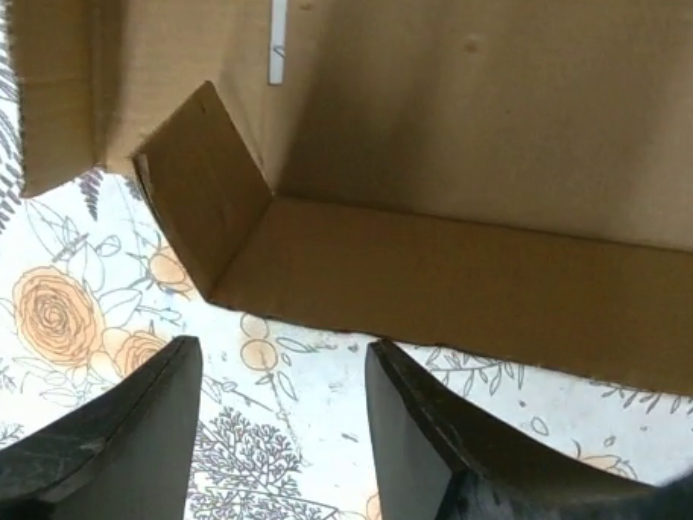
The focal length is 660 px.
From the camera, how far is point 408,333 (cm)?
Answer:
roughly 14.9 cm
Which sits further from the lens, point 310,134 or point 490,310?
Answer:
point 310,134
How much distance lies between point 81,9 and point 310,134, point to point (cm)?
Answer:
roughly 7.1 cm
